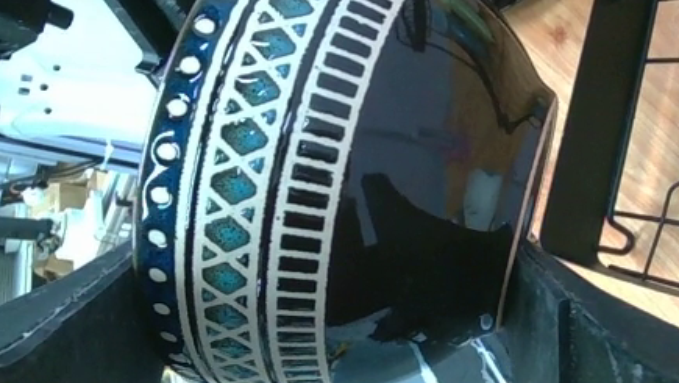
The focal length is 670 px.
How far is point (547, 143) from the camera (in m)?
0.135
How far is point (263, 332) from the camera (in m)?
0.113
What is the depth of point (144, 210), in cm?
11.2
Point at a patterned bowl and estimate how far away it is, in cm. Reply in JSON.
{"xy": [350, 122], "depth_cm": 10.8}
